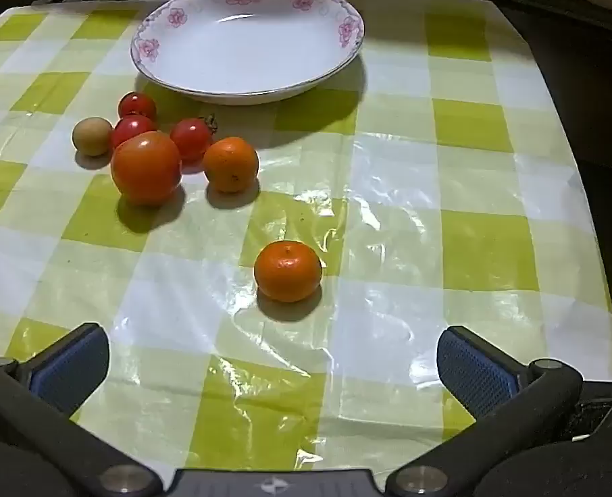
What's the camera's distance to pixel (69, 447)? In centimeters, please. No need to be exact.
6 centimeters
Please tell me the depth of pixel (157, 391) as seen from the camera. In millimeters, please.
221 millimeters
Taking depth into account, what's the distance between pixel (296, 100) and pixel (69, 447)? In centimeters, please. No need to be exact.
32 centimeters
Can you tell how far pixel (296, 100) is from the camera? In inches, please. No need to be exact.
14 inches
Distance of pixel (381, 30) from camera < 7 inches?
No
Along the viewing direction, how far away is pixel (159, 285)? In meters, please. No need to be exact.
0.26 meters
